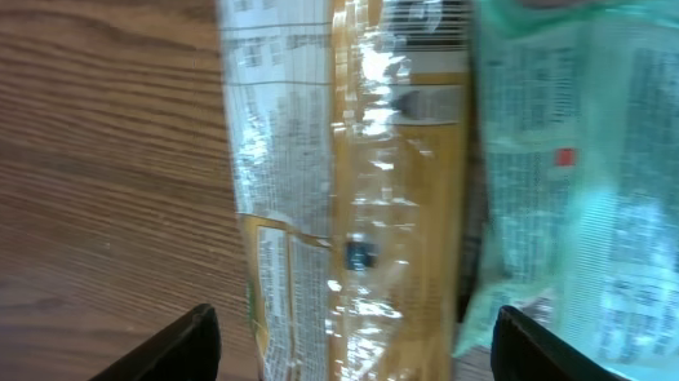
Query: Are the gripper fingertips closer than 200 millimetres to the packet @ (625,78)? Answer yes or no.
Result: Yes.
